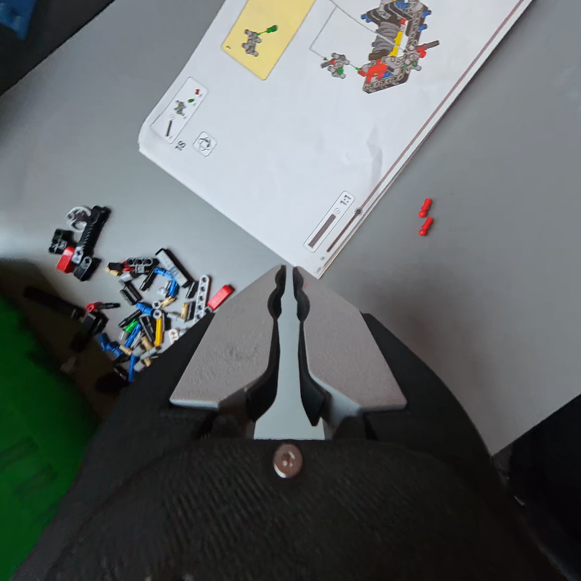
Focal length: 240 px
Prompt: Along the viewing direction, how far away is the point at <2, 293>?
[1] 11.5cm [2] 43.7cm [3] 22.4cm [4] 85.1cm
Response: [3] 22.4cm

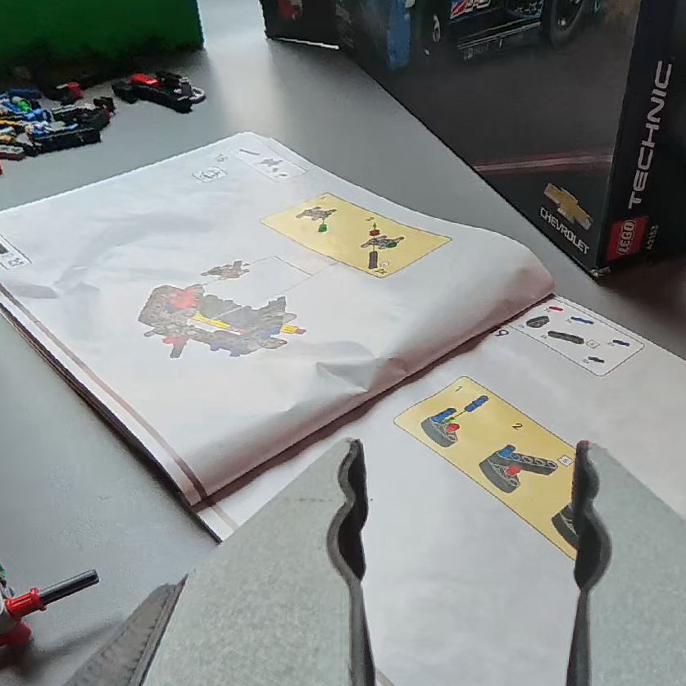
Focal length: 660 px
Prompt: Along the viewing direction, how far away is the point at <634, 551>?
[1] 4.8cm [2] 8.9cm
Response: [2] 8.9cm

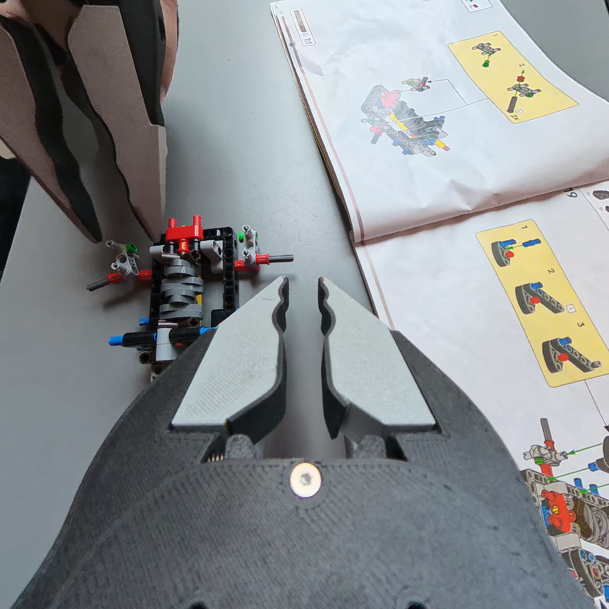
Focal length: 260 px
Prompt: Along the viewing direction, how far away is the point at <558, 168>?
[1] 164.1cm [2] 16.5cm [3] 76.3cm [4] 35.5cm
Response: [2] 16.5cm

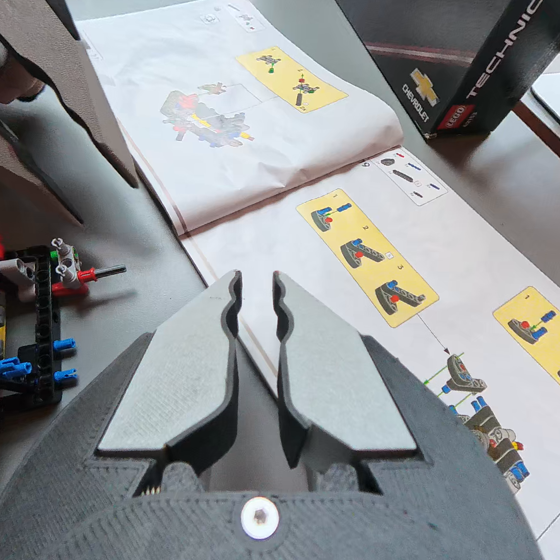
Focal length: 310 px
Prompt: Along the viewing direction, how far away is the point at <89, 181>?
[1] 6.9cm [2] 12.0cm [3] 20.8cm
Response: [3] 20.8cm

